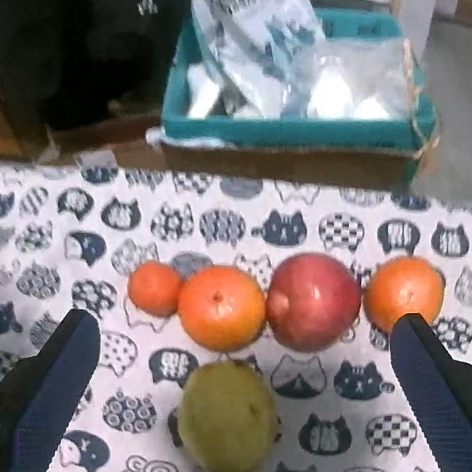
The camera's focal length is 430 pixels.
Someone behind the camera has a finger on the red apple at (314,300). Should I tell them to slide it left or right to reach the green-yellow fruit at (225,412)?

Left

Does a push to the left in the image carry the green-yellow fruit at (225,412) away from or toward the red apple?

Away from

